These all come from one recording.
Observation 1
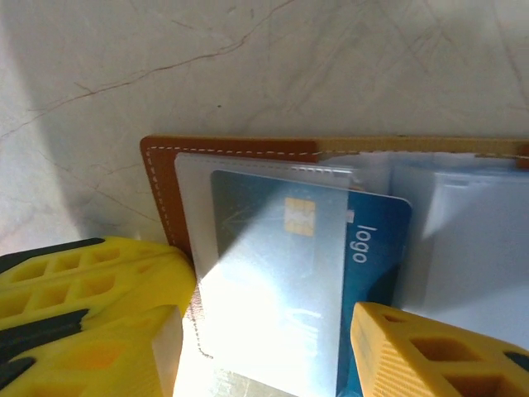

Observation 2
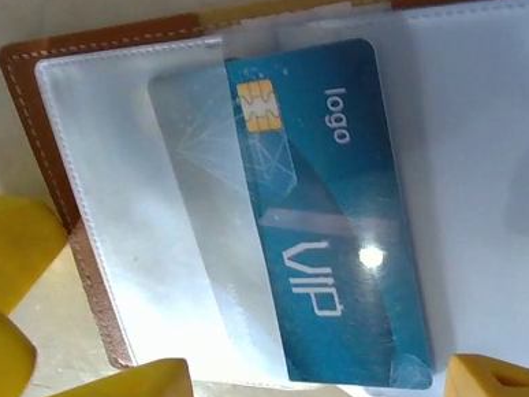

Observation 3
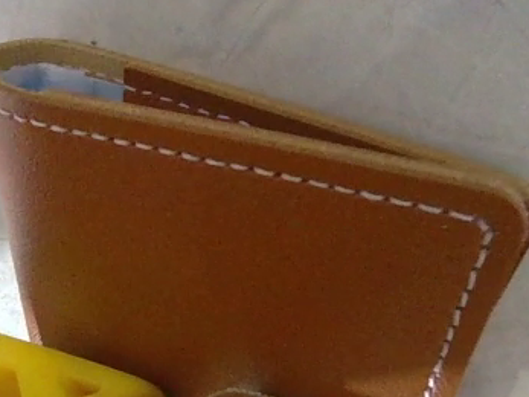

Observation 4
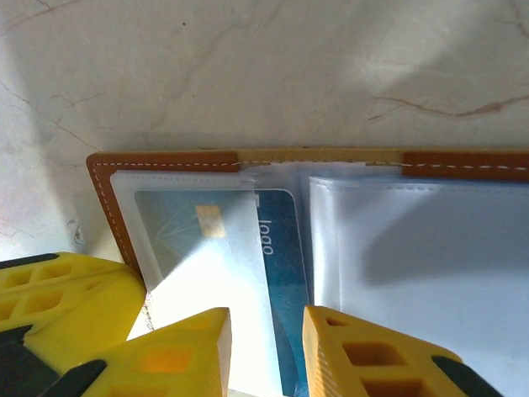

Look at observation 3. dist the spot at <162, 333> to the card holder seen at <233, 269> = 0.021 m.
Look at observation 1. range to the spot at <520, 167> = 0.069 m.
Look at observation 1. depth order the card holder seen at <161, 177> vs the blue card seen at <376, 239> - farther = The card holder.
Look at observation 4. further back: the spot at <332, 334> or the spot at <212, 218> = The spot at <212, 218>.
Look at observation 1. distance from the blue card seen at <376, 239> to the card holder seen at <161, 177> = 0.069 m.
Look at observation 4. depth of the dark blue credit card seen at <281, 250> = 0.095 m.
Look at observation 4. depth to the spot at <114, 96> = 0.107 m.
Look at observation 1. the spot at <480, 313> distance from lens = 0.081 m.
